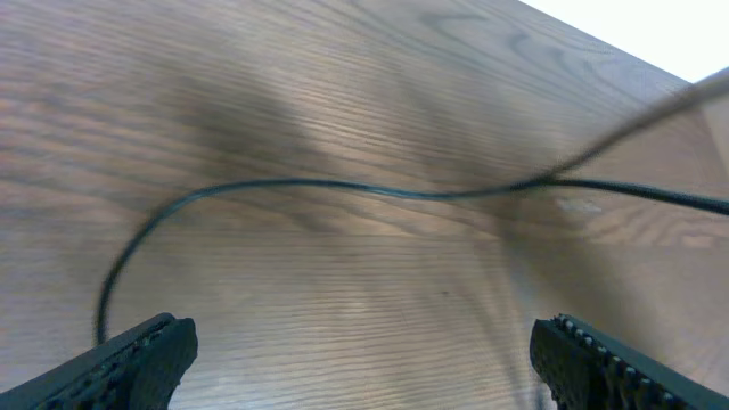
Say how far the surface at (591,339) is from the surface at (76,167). About 10.2 in
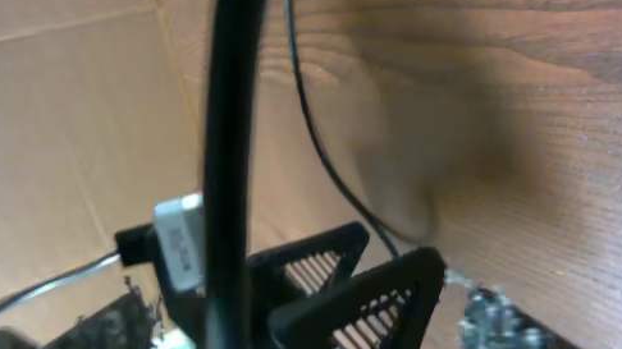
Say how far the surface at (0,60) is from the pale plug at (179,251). About 24.6 in
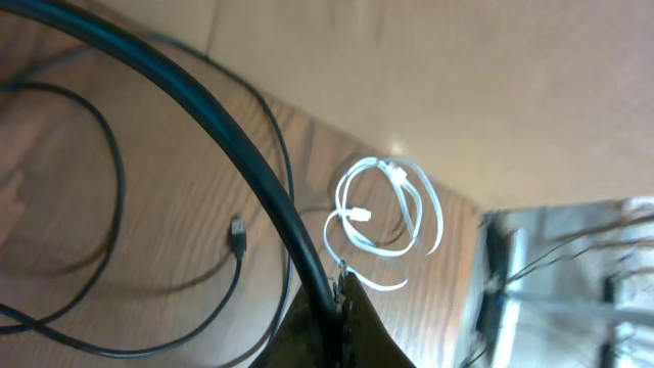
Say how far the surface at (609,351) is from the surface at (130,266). About 83.0 in
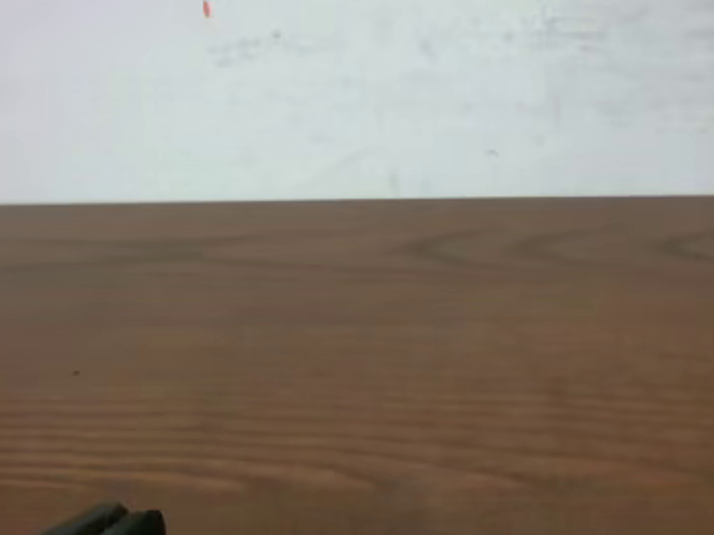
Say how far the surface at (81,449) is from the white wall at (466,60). About 15.9 in
